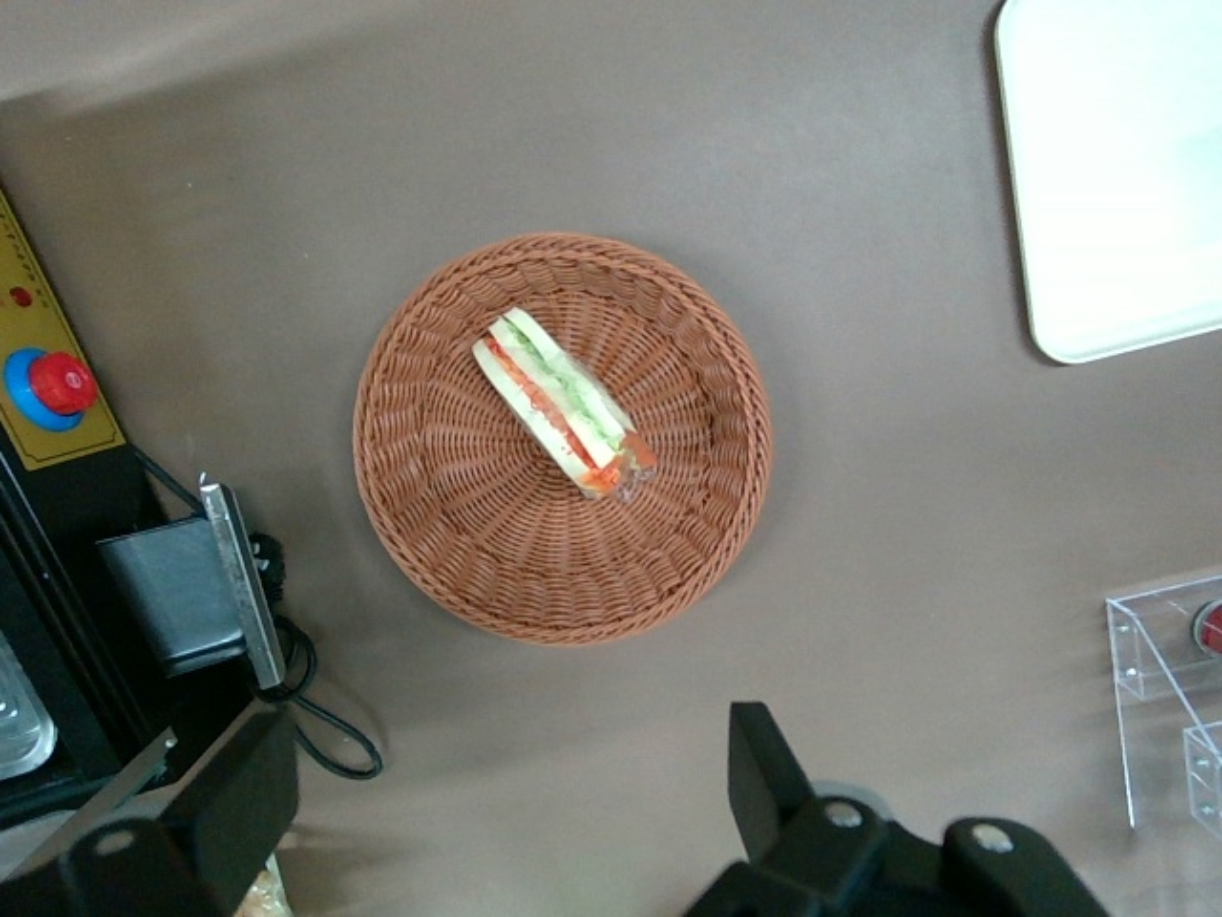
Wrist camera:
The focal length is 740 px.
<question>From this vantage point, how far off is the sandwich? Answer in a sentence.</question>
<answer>The photo places the sandwich at a depth of 45.3 cm.</answer>
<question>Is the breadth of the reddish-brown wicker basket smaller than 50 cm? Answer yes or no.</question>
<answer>yes</answer>
